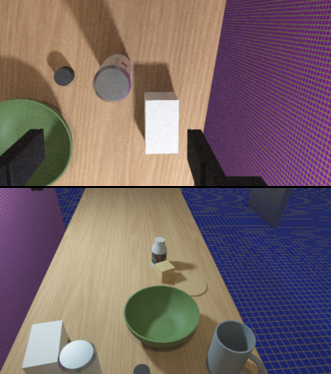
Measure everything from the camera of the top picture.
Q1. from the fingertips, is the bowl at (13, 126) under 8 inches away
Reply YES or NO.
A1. NO

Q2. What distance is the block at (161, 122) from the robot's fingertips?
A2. 34 centimeters

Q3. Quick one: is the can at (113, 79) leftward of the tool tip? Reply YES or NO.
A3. YES

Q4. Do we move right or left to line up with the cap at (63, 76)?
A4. left

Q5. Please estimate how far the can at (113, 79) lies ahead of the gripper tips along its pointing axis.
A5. 24 centimeters

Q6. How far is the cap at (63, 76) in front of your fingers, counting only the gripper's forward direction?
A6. 34 centimeters

